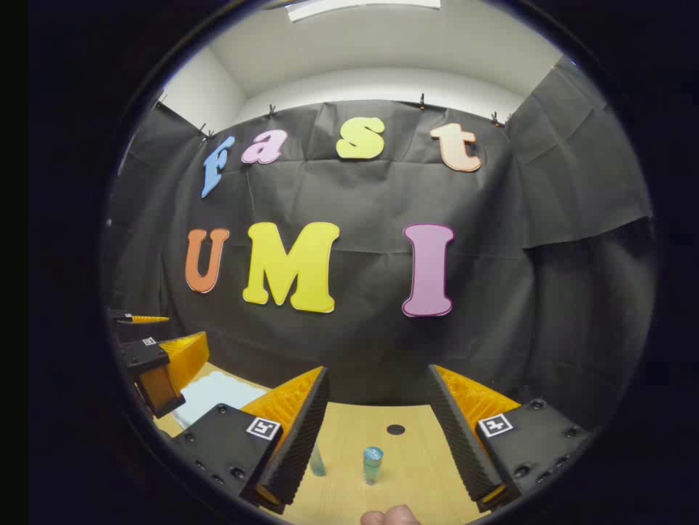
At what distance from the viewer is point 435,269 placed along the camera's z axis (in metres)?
0.742

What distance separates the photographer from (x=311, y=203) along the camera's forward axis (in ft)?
2.857

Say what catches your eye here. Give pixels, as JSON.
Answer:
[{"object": "light panel", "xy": [318, 7]}, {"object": "light wooden table", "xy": [413, 455]}, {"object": "white ceiling", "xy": [378, 39]}]

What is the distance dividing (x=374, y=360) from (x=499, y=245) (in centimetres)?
66.8

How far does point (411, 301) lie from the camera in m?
0.730

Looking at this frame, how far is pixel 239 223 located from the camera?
93.7 centimetres

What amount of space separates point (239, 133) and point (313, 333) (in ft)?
4.130

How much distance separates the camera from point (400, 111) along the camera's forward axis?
3.045ft

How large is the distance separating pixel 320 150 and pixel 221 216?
21.47 inches

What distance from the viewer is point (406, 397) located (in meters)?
0.724

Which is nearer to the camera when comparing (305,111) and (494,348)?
(494,348)

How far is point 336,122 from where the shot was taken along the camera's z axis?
950mm

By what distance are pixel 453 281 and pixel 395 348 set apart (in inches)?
12.77

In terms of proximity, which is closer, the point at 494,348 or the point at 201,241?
the point at 494,348

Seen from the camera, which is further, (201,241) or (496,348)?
(201,241)

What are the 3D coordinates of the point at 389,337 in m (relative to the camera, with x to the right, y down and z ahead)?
(0.131, 0.274, 0.741)

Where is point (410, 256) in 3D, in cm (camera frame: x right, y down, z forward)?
(19.8, -2.7, 76.6)

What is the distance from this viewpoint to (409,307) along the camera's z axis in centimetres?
72.8
